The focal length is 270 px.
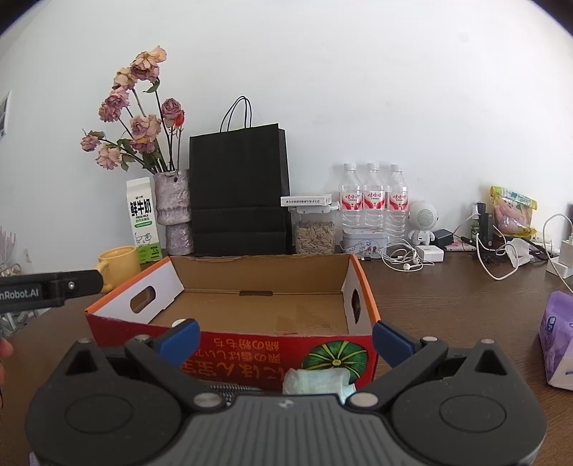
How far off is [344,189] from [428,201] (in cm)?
24.5

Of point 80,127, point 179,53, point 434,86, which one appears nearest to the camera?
point 434,86

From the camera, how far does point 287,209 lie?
633mm

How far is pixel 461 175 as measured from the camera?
2.011ft

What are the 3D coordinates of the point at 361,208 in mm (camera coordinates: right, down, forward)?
(189, -128, 649)

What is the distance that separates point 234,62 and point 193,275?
0.621 metres

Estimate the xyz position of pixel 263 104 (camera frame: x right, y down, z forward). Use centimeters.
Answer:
(-6.6, -42.5, 64.4)

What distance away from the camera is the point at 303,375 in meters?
0.183

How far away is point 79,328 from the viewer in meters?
0.334

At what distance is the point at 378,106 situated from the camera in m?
0.598

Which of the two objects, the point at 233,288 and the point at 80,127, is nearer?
the point at 233,288

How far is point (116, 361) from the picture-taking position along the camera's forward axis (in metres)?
0.073

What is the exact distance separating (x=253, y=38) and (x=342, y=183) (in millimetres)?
519

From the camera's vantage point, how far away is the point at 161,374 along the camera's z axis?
65mm

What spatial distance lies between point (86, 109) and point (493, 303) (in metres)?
1.378

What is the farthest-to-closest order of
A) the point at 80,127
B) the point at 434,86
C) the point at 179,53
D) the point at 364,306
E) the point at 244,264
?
the point at 80,127
the point at 179,53
the point at 434,86
the point at 244,264
the point at 364,306

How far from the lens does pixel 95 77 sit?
0.662 metres

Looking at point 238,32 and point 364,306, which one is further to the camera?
point 238,32

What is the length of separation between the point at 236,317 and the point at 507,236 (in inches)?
30.12

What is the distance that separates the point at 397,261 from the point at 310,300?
0.257 metres

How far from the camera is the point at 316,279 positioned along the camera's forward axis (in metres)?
0.429

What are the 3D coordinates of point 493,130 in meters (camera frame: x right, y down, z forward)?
(0.617, -0.384, 0.545)
